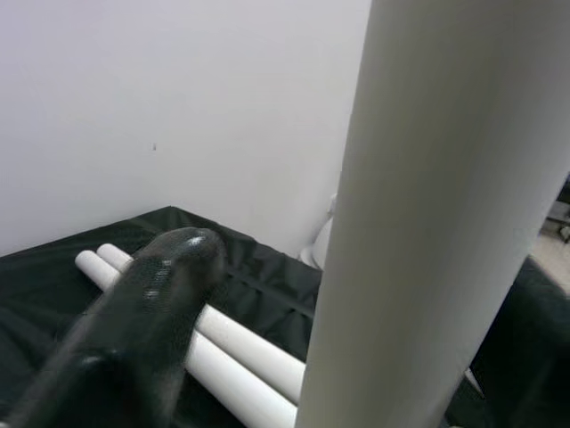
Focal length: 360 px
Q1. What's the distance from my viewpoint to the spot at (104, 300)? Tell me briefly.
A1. The spot at (104, 300) has a depth from the camera of 6.3 centimeters.

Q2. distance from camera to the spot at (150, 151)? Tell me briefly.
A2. From the viewpoint of this photo, the spot at (150, 151) is 61.5 centimeters away.

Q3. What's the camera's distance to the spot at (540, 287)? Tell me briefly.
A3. In camera coordinates, the spot at (540, 287) has a depth of 6.1 centimeters.

